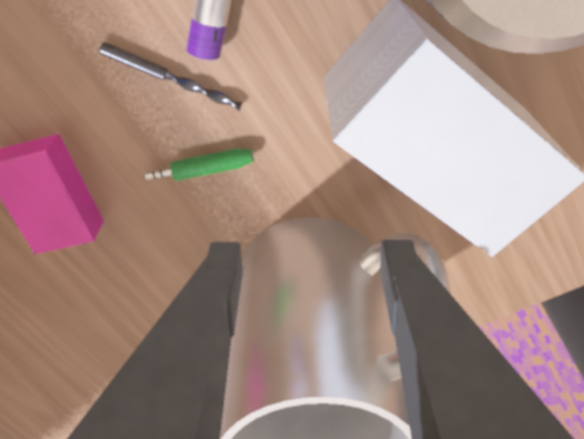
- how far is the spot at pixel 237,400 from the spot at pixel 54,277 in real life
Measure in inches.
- 5.7 inches
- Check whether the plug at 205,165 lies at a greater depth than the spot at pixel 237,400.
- yes
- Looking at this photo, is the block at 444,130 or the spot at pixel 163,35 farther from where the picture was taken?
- the spot at pixel 163,35
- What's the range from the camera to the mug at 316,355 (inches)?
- 8.2 inches
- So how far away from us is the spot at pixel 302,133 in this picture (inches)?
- 10.0 inches
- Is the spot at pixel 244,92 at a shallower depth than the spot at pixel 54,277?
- yes
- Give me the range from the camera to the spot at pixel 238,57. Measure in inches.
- 9.1 inches
